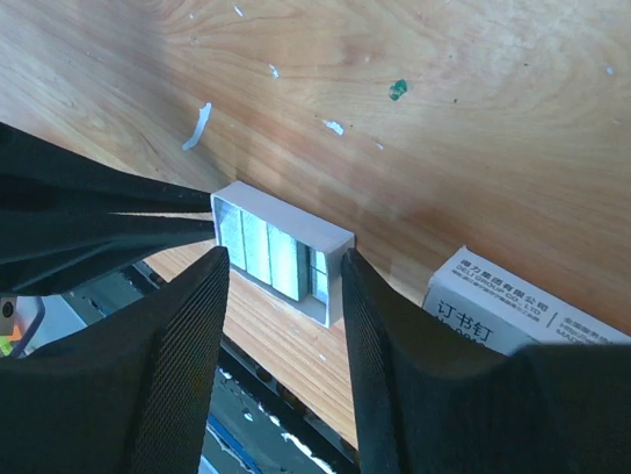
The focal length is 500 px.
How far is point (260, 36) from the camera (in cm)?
14.8
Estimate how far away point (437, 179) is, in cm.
12.4
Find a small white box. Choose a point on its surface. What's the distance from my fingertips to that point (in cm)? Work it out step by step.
Where the fingertips would meet: at (284, 258), depth ≈ 14.9 cm
Small white box: at (285, 246), depth ≈ 15.7 cm
Forward = object depth - fingertip depth = 15.7 - 14.9 = 0.8 cm
Right of the fingertips ≈ 0.0 cm
Down from the fingertips ≈ -0.2 cm
Distance = √(forward² + right² + down²) = √(0.8² + 0.0² + (-0.2)²) = 0.8 cm
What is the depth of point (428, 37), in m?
0.111
